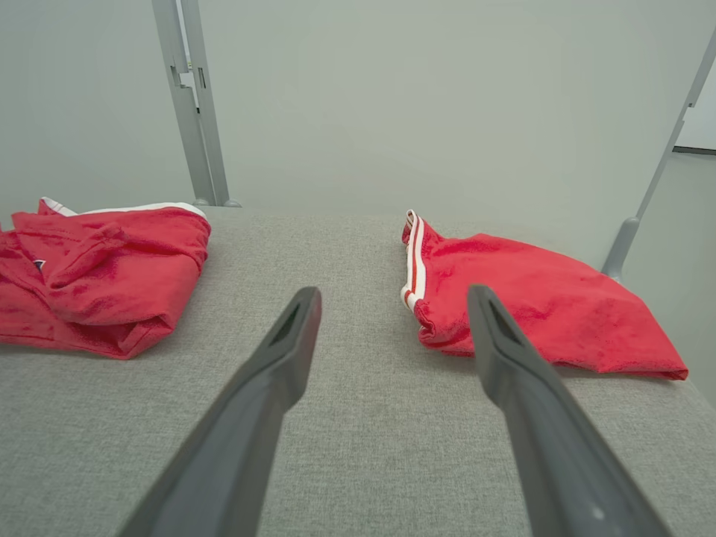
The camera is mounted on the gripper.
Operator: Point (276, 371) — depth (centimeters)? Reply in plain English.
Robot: Relative to the camera, point (276, 371) sits at a depth of 8.0cm.
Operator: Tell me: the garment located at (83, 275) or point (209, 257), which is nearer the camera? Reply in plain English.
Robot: From the camera's viewpoint, the closer of the garment located at (83, 275) and point (209, 257) is the garment located at (83, 275).
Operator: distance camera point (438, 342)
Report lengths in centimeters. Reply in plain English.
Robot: Looking through the camera, point (438, 342) is about 24.3cm away.
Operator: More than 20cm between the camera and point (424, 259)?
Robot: Yes
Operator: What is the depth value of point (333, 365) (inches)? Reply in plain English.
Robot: From the viewpoint of this photo, point (333, 365) is 10.2in away.
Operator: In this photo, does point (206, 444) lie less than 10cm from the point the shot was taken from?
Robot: Yes
